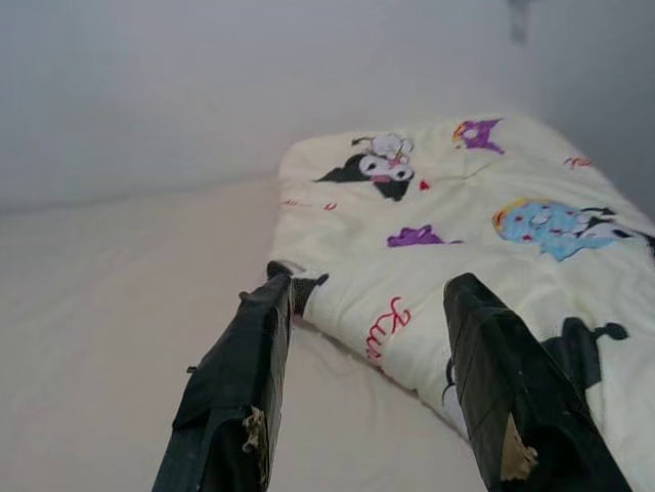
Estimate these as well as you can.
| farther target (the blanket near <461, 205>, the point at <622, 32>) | the point at <622, 32> |
